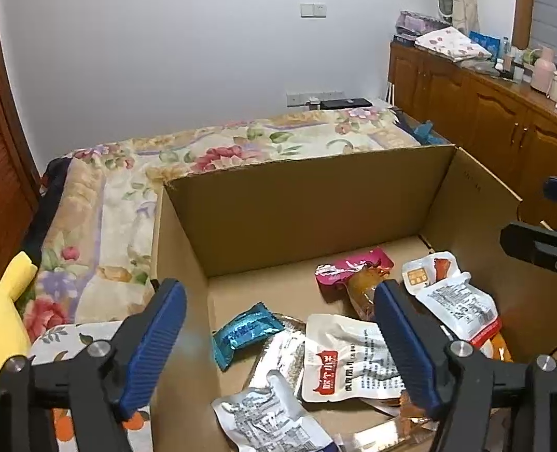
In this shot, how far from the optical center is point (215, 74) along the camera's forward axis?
1.734 m

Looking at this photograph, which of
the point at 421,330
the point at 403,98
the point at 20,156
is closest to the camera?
the point at 421,330

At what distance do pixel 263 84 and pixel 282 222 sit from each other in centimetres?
178.8

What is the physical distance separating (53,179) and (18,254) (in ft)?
1.463

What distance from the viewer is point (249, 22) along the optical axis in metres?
1.571

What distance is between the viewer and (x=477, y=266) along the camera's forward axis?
282mm

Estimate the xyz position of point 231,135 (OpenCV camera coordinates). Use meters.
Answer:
(-0.181, -0.348, 1.182)

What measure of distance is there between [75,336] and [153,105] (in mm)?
1787

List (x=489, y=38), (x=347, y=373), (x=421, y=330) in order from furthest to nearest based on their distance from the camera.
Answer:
(x=489, y=38)
(x=347, y=373)
(x=421, y=330)

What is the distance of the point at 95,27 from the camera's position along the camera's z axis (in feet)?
4.299

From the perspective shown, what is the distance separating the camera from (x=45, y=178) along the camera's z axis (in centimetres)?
86.8

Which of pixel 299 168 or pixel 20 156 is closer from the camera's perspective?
pixel 299 168

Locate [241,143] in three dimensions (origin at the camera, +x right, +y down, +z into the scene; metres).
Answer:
(-0.134, -0.298, 1.132)

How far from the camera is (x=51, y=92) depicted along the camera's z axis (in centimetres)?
145.3

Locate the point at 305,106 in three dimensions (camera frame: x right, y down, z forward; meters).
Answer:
(0.179, -0.797, 2.025)

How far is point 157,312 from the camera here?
9.3 cm

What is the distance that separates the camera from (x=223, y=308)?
0.302 m

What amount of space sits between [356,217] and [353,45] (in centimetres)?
194.3

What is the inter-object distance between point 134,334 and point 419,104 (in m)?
2.107

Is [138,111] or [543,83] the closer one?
[543,83]

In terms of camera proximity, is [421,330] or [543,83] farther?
[543,83]

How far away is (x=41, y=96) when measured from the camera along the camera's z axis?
1.439 meters

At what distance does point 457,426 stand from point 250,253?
280 millimetres
